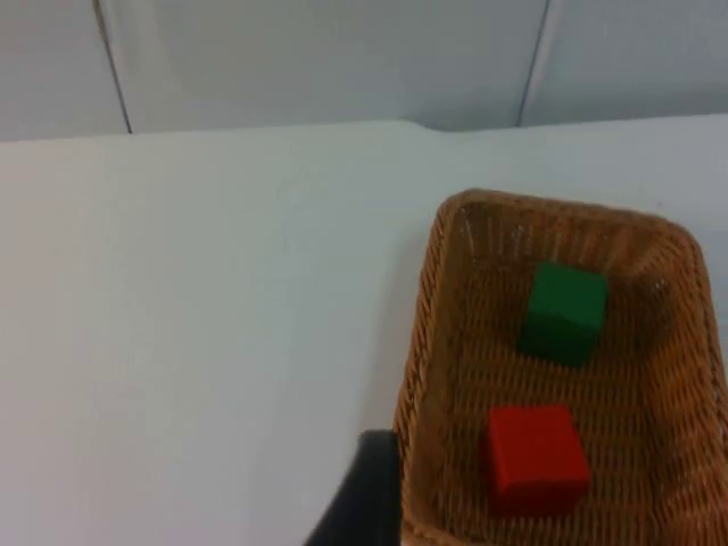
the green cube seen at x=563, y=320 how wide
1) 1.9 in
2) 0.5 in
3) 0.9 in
1) 1.9 in

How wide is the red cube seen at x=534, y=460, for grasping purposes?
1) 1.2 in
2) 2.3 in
2) 2.3 in

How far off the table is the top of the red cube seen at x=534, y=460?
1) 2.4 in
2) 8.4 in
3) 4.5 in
1) 2.4 in

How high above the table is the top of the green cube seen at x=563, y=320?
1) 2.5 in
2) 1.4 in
1) 2.5 in

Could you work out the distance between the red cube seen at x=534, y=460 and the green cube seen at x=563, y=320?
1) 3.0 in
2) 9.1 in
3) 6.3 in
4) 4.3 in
4) 4.3 in

